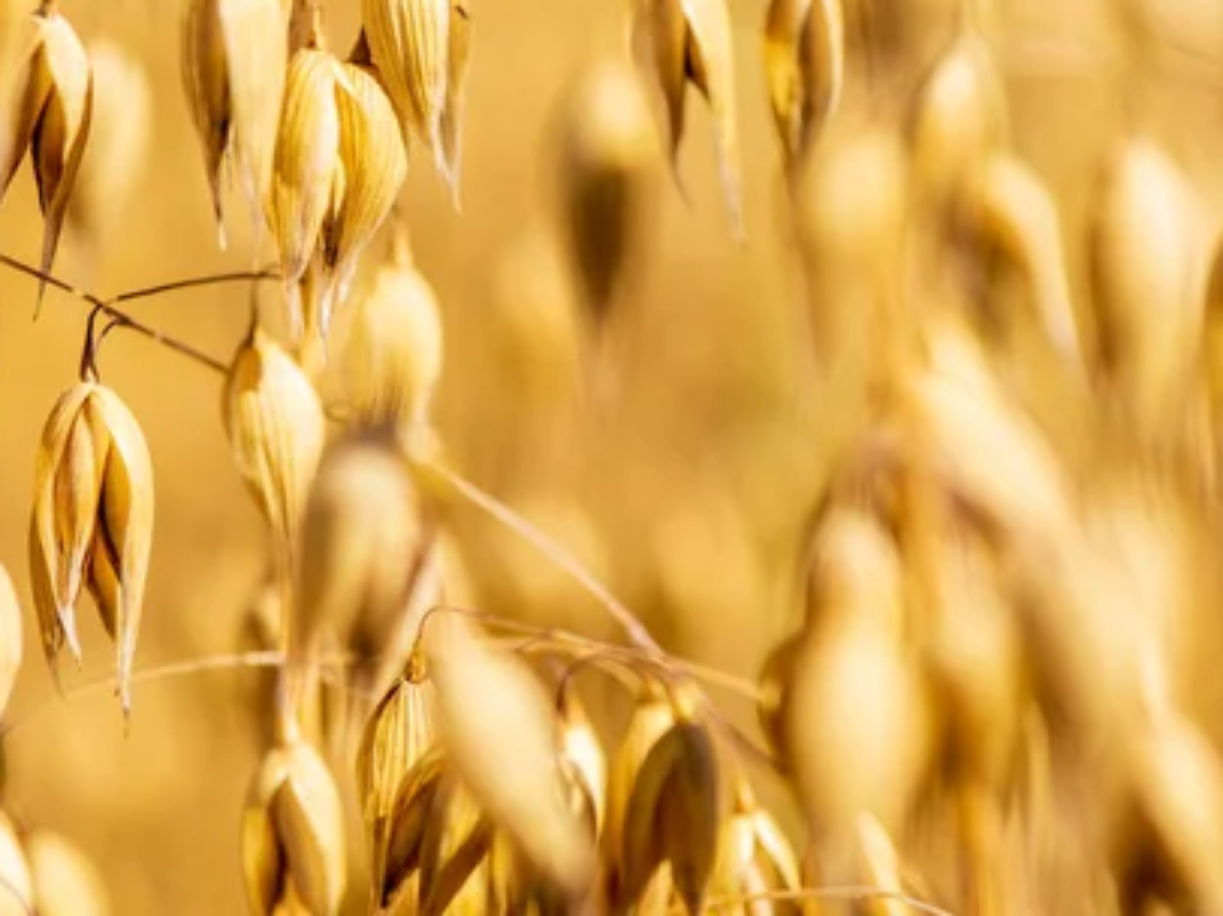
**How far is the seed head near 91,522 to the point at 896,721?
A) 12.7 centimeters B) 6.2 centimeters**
B

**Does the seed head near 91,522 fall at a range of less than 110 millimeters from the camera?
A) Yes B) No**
B

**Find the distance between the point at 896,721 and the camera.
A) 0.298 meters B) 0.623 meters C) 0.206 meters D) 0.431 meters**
C

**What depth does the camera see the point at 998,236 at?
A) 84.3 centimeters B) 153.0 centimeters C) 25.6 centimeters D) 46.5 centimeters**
C

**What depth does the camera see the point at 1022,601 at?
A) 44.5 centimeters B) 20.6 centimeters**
B

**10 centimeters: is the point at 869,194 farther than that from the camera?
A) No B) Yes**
B

